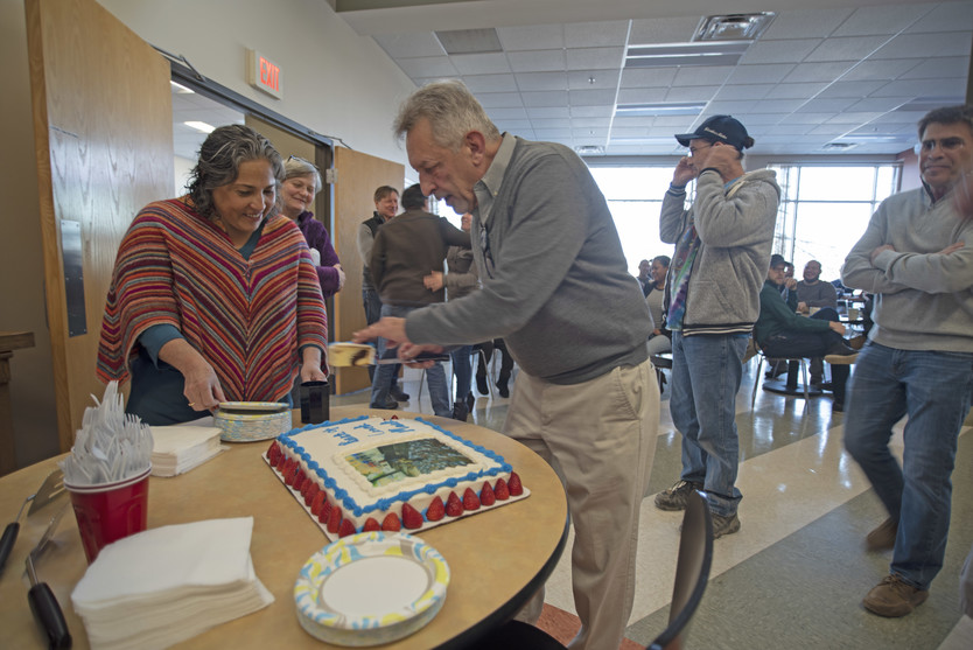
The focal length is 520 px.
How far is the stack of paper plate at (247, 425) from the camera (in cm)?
110.4
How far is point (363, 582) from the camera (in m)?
0.570
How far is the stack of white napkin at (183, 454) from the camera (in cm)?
96.8
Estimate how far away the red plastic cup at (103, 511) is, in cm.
62.8
